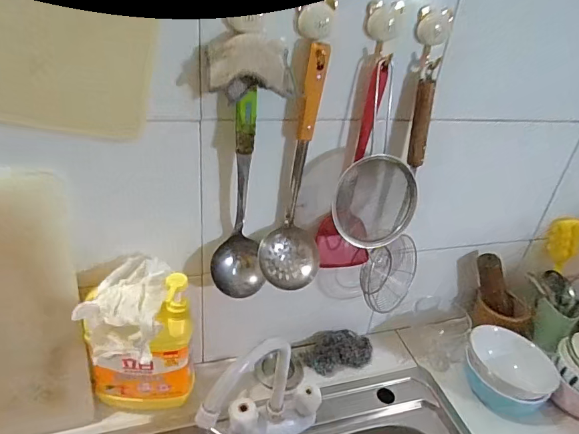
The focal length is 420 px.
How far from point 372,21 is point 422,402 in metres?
0.611

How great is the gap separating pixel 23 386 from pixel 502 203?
35.30 inches

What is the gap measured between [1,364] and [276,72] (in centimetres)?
51.6

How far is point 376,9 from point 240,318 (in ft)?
1.973

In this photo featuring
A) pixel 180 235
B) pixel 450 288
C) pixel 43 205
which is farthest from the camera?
pixel 450 288

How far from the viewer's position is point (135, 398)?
64.1cm

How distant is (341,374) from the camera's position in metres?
0.758

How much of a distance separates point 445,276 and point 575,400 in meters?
0.280

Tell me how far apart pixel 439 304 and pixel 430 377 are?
138 millimetres

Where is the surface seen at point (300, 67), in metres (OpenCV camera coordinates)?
(0.014, -0.185, 0.518)

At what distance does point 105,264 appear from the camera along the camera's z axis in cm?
58.9

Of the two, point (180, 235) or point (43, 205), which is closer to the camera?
point (43, 205)

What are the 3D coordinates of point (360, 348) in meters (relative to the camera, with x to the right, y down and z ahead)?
(0.132, 0.248, 0.788)

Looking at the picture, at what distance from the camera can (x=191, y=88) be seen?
0.505 metres

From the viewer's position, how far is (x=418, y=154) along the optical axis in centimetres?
60.7

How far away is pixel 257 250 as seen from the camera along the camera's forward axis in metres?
0.628

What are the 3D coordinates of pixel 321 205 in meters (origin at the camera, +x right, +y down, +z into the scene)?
(0.050, -0.017, 0.642)

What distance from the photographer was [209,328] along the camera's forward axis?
0.812 metres

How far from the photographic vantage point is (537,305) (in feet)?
2.727

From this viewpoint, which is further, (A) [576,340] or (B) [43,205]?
(A) [576,340]

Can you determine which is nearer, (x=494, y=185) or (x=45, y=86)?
(x=45, y=86)

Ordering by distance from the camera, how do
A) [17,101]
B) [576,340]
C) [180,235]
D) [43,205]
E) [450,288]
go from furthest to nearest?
1. [450,288]
2. [576,340]
3. [180,235]
4. [43,205]
5. [17,101]

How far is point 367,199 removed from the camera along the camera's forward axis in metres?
0.661
